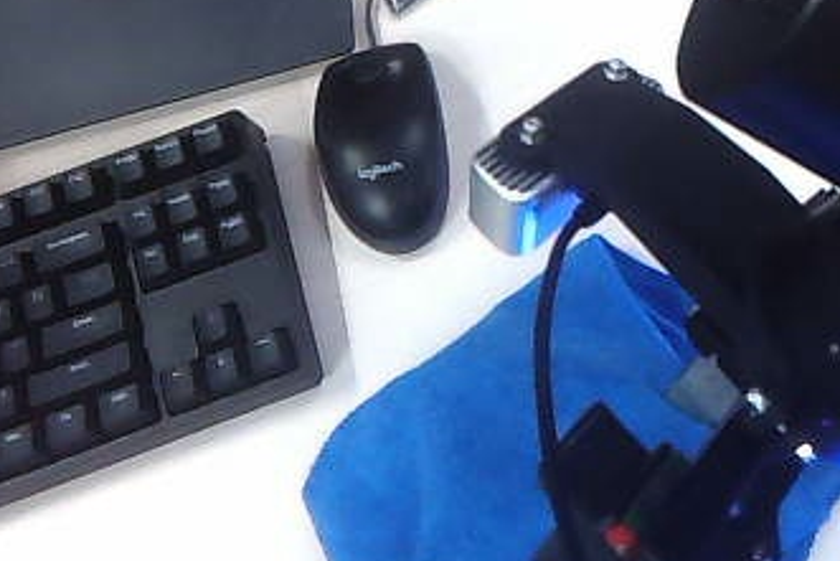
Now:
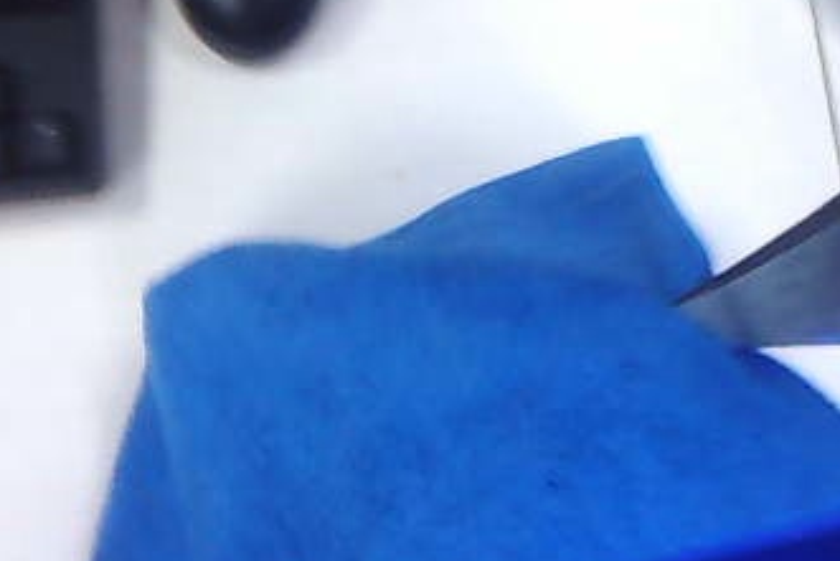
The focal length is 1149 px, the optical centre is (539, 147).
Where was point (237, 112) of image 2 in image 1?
[407, 293]
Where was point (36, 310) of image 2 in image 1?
[289, 487]
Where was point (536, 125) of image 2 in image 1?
hidden
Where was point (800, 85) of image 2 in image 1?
out of view
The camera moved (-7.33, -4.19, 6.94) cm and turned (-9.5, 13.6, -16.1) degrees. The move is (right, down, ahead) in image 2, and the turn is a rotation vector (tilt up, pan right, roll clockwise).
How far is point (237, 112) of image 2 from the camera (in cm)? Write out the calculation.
Match in image 1: (407, 293)
Lens distortion: small
Corrected for the turn = (407, 293) rotated by (9.5, -13.6, 16.1) degrees = (111, 22)
Shift in x = 111 - 237 = -126 px
Pixels from centre = 111 - 539 = -428 px
Depth = (focal length * move right - pixels from centre * move ahead) / shift = (1149 * (-7.33) - (-428) * 6.94) / (-126) = (-8422.17 - (-2970.32)) / (-126) = -5451.85 / (-126) = 43.3 cm
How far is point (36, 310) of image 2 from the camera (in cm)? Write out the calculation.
Match in image 1: (289, 487)
Lens distortion: small
Corrected for the turn = (289, 487) rotated by (9.5, -13.6, 16.1) degrees = (-68, 185)
Shift in y = 185 - 310 = -125 px
Pixels from centre = 185 - 147 = 38 px
Depth = (focal length * move down - pixels from centre * move ahead) / shift = (1149 * (-4.19) - 38 * 6.94) / (-125) = (-4814.31 - 263.72) / (-125) = -5078.03 / (-125) = 40.6 cm
